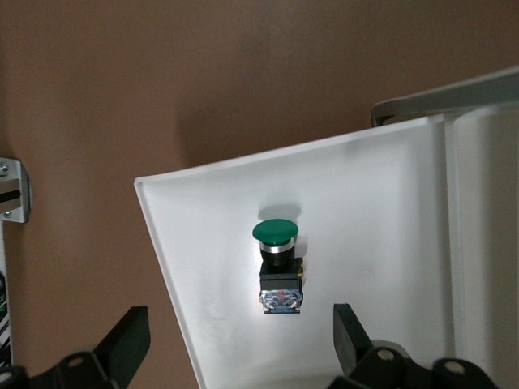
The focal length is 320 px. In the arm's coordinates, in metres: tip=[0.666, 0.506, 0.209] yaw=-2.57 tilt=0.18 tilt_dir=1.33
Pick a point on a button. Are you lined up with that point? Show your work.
Button: at (279, 272)
Spot straight below the gripper: (262, 240)
Offset right in the image: about 0.013 m
Offset up in the image: about -0.031 m
Image right, in the arm's axes = (cos(yaw), sin(yaw)) = (cos(-2.57), sin(-2.57)) = (-0.841, -0.541)
Image up, in the arm's axes = (-sin(yaw), cos(yaw)) = (0.541, -0.841)
Move = offset right * image right + offset up * image up = 0.013 * (-0.841, -0.541) + (-0.031) * (0.541, -0.841) = (-0.028, 0.019) m
New position = tip + move = (0.666, 0.506) + (-0.028, 0.019) = (0.638, 0.525) m
Length of the move = sqrt((-0.028)^2 + 0.019^2) = 0.034 m
Lined up (within 0.02 m)? 0.034 >= 0.02, so no
